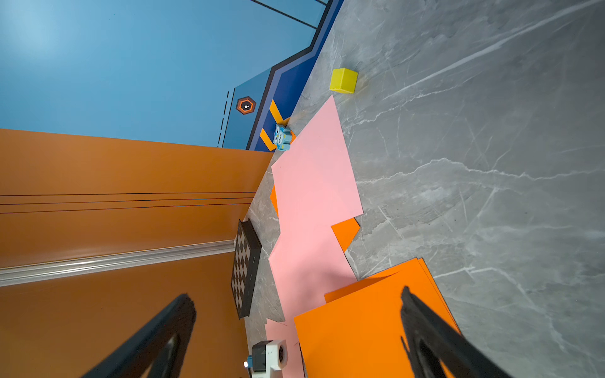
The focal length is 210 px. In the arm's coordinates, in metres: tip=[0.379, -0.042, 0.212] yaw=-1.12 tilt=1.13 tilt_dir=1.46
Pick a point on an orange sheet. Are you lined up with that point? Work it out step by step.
Orange sheet: pixel (349, 332)
Going straight down, the gripper lands at: (489, 250)
Offset right in the picture ≈ -0.148 m
Offset up in the picture ≈ -0.136 m
Picture right, in the arm's axes = (cos(yaw), sin(yaw)) = (cos(-1.12), sin(-1.12)) = (0.436, -0.900)
Picture up, in the arm's axes = (-sin(yaw), cos(yaw)) = (0.900, 0.436)
Move = offset right × picture right + offset up × picture up = -0.148 × (0.436, -0.900) + (-0.136) × (0.900, 0.436) = (-0.187, 0.074) m
Goal = tip + move = (0.379, -0.042) + (-0.187, 0.074) = (0.192, 0.032) m
Distance to move = √((-0.187)² + 0.074²) = 0.201 m
Lined up (within 0.02 m)? 0.201 ≥ 0.02, so no
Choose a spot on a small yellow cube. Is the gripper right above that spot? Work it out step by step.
Small yellow cube: pixel (343, 82)
Going straight down, the gripper lands at: (489, 250)
Offset right in the picture ≈ -0.161 m
Offset up in the picture ≈ 0.209 m
Picture right, in the arm's axes = (cos(yaw), sin(yaw)) = (cos(-1.12), sin(-1.12)) = (0.436, -0.900)
Picture up, in the arm's axes = (-sin(yaw), cos(yaw)) = (0.900, 0.436)
Move = offset right × picture right + offset up × picture up = -0.161 × (0.436, -0.900) + 0.209 × (0.900, 0.436) = (0.118, 0.236) m
Goal = tip + move = (0.379, -0.042) + (0.118, 0.236) = (0.497, 0.194) m
Distance to move = √(0.118² + 0.236²) = 0.264 m
Lined up (within 0.02 m)? 0.264 ≥ 0.02, so no
